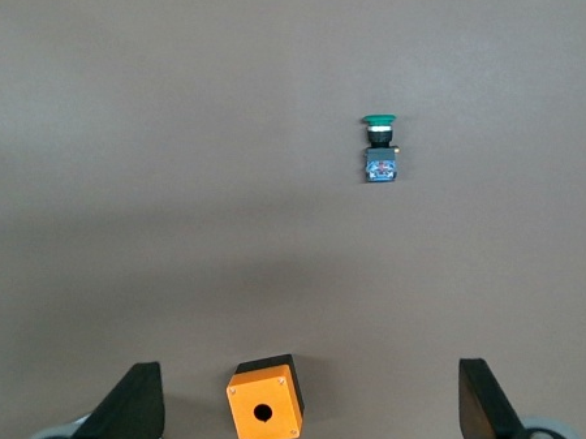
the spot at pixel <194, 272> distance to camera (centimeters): 66.0
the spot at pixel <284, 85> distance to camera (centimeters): 60.6
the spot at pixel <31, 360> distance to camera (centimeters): 70.8
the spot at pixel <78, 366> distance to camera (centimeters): 70.1
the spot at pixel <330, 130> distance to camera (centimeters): 60.9
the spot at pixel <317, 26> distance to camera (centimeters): 59.0
